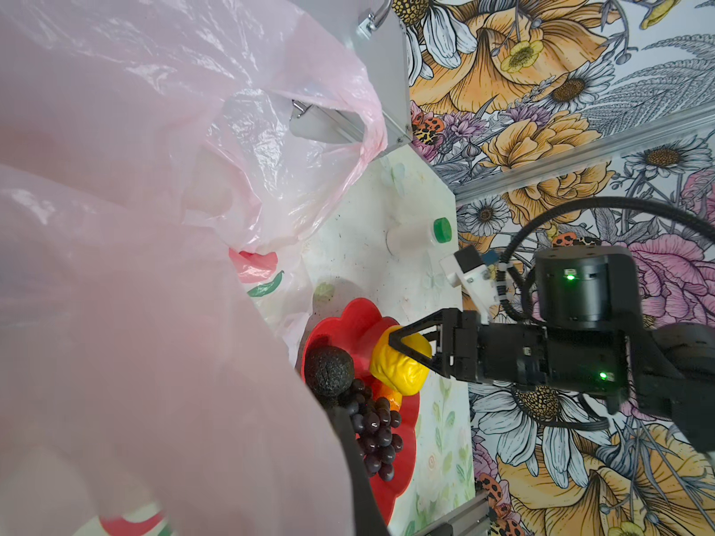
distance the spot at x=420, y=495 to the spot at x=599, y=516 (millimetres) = 395
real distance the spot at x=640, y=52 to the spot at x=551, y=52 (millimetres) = 160
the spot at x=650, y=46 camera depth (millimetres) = 572
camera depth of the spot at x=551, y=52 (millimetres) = 575
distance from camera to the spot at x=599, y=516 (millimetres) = 642
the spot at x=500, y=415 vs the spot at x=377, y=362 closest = spot at x=377, y=362
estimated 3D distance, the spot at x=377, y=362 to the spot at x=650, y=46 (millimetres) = 721
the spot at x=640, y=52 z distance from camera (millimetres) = 583
